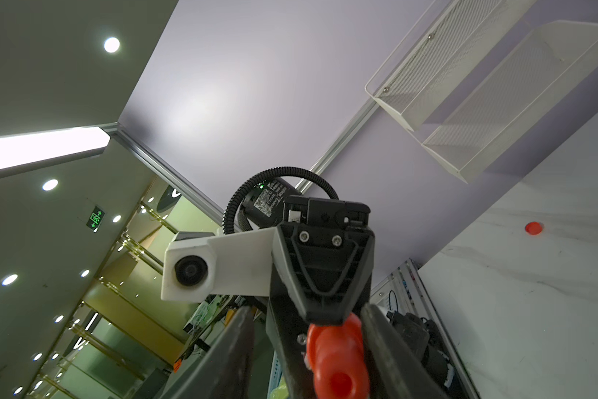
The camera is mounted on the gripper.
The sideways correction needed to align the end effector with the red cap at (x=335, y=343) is 11 mm right.
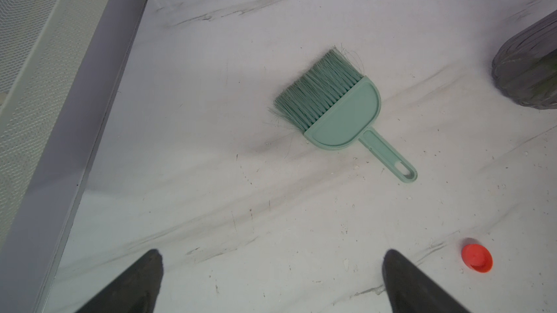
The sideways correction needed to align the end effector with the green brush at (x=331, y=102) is 78 mm right.
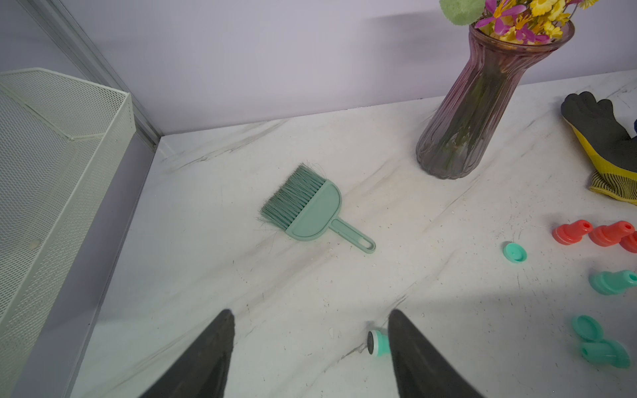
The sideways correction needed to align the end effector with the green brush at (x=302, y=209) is 20 mm left.
